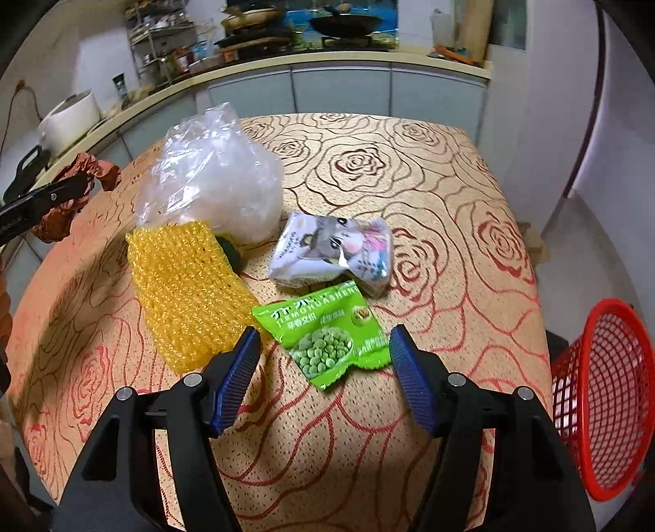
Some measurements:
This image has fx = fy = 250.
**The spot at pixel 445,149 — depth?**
27.9 centimetres, roughly.

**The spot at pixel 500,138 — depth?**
63.0 centimetres, roughly.

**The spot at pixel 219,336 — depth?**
10.7 centimetres, roughly.

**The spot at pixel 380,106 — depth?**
78.8 centimetres, roughly.

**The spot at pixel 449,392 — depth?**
6.8 centimetres, roughly.

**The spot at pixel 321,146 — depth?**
29.0 centimetres, roughly.

